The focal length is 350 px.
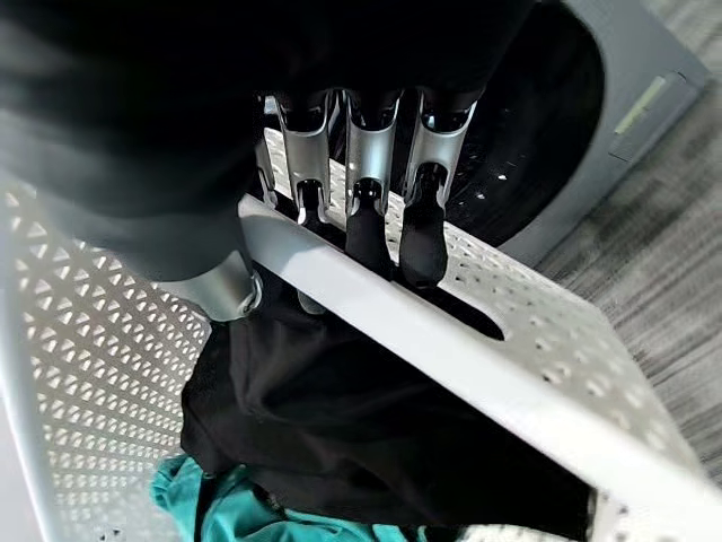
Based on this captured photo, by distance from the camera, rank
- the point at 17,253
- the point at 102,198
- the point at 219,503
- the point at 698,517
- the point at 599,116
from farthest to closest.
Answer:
1. the point at 599,116
2. the point at 219,503
3. the point at 17,253
4. the point at 698,517
5. the point at 102,198

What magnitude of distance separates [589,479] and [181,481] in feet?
1.000

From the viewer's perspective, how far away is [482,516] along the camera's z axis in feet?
0.396

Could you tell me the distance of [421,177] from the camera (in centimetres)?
12.0

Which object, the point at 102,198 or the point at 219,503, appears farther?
the point at 219,503

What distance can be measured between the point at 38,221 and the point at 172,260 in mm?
101

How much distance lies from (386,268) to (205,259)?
5.6 centimetres

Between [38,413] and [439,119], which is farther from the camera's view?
[38,413]

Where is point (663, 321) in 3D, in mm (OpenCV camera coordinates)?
(592, 66, 647)

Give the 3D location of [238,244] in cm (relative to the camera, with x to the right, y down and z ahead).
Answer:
(-2.4, -1.0, 8.3)

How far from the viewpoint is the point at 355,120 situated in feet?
0.367

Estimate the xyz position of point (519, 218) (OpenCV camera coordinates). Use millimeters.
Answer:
(315, -120, 632)

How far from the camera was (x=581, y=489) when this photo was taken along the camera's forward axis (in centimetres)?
10.2

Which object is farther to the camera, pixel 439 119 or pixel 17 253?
pixel 17 253

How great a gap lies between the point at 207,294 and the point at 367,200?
70mm

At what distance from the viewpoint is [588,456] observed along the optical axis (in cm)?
9.0

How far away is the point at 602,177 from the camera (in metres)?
0.625

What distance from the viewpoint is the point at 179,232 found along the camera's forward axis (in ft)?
0.218

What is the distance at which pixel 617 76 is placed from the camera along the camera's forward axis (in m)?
0.494

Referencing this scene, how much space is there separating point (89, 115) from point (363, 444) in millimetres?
127

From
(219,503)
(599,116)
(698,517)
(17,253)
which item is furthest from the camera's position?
(599,116)

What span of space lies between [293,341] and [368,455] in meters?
0.052

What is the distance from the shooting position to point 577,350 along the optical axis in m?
0.129
